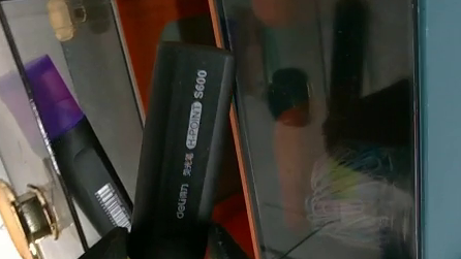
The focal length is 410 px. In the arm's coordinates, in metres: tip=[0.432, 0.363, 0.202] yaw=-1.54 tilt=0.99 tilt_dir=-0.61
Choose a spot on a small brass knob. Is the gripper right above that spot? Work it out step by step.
Small brass knob: pixel (28, 214)
Going straight down, the gripper lands at: (168, 233)
Gap right in the image ≈ -0.035 m
Gap up in the image ≈ 0.006 m
Image right, in the arm's axes = (cos(yaw), sin(yaw)) = (cos(-1.54), sin(-1.54)) = (0.031, -1.000)
Image up, in the arm's axes = (-sin(yaw), cos(yaw)) = (1.000, 0.031)
Move = gap right × image right + gap up × image up = -0.035 × (0.031, -1.000) + 0.006 × (1.000, 0.031) = (0.005, 0.035) m
Target = tip + move = (0.432, 0.363) + (0.005, 0.035) = (0.437, 0.398) m
Length of the move = √(0.005² + 0.035²) = 0.035 m
Lined up (within 0.02 m)? 0.035 ≥ 0.02, so no
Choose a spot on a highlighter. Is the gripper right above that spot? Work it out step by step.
Highlighter: pixel (186, 125)
Going straight down, the gripper lands at: (168, 233)
Gap right in the image ≈ -0.012 m (as if seen from straight overhead; perspective puts the point's pixel right of the landing spot)
Gap up in the image ≈ 0.039 m
Image right, in the arm's axes = (cos(yaw), sin(yaw)) = (cos(-1.54), sin(-1.54)) = (0.031, -1.000)
Image up, in the arm's axes = (-sin(yaw), cos(yaw)) = (1.000, 0.031)
Move = gap right × image right + gap up × image up = -0.012 × (0.031, -1.000) + 0.039 × (1.000, 0.031) = (0.039, 0.013) m
Target = tip + move = (0.432, 0.363) + (0.039, 0.013) = (0.471, 0.376) m
Length of the move = √(0.039² + 0.013²) = 0.041 m
Lined up (within 0.02 m)? 0.041 ≥ 0.02, so no
